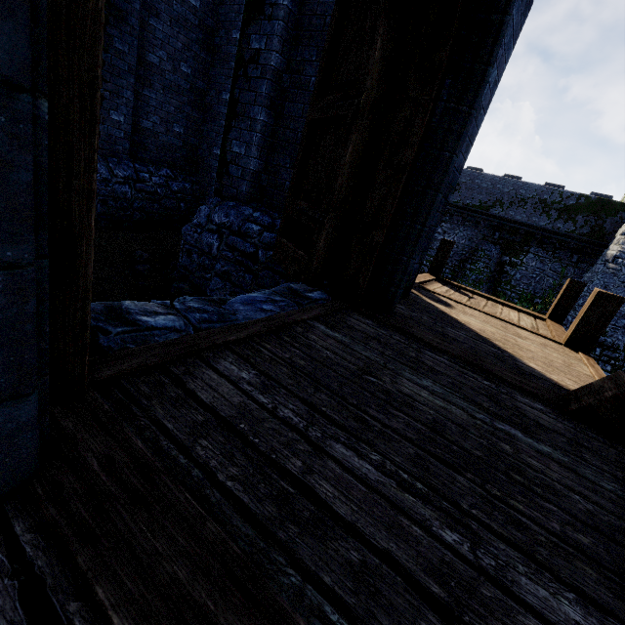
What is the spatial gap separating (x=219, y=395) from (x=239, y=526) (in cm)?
66

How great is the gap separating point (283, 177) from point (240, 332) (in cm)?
385

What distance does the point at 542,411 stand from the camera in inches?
100

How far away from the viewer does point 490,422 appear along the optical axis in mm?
2133

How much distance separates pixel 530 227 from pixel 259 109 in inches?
924

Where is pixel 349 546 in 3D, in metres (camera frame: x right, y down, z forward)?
(0.13, 0.81, 1.08)

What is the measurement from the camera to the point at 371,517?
3.96 ft

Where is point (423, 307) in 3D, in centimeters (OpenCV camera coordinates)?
(166, -8, 467)

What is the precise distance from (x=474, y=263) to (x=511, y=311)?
17.9m

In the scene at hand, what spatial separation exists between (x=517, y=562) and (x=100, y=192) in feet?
32.2

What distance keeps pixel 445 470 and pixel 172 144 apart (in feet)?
36.0

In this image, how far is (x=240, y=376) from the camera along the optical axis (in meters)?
1.79

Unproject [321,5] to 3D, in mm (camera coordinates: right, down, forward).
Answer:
(132, -4369, 4445)

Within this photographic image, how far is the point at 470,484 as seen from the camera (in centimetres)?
152

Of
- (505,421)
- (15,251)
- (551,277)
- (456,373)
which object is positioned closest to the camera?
(15,251)

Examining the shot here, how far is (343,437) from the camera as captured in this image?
1573 mm

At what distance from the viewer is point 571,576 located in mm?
1221

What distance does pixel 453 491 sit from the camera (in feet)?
4.76

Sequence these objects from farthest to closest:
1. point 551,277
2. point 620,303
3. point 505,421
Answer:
point 551,277 > point 620,303 > point 505,421

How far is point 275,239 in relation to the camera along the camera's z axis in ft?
15.3

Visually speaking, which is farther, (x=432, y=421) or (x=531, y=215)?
(x=531, y=215)

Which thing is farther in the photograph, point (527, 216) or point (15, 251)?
point (527, 216)
